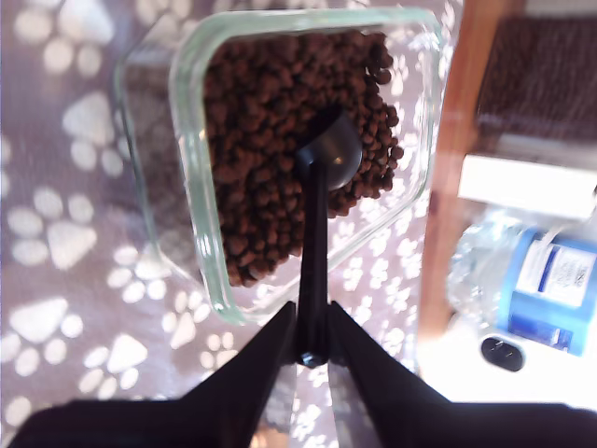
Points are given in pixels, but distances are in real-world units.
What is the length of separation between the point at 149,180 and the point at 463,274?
49.6cm

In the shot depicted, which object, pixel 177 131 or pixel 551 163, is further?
pixel 551 163

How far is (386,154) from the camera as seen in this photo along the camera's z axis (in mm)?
275

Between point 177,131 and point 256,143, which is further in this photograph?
point 256,143

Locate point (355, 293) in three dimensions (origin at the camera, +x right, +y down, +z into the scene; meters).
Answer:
(0.046, 0.061, 0.382)

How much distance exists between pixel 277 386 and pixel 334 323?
0.087ft

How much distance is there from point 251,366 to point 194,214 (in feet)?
0.225

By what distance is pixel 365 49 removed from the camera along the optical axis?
23.6 cm

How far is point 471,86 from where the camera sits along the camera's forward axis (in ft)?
1.610

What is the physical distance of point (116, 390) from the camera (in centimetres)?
20.5

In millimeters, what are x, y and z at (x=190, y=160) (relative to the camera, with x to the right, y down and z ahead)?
(-36, -21, 134)

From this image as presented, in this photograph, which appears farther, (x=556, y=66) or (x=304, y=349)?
(x=556, y=66)

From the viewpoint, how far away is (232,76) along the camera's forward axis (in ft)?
0.529

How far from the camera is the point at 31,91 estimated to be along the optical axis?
148mm

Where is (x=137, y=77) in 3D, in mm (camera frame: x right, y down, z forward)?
(-63, -56, 159)

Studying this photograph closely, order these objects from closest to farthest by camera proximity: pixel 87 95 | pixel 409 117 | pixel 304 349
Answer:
pixel 304 349
pixel 87 95
pixel 409 117

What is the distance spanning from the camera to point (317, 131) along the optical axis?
20.5 cm

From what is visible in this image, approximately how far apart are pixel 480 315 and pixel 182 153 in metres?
0.546

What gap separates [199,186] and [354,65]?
133 mm

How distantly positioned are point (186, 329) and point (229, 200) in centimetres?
9.2

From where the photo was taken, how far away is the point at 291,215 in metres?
0.216

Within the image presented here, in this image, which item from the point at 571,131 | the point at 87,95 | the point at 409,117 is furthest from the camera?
the point at 571,131

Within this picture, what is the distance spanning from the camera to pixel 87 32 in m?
0.157
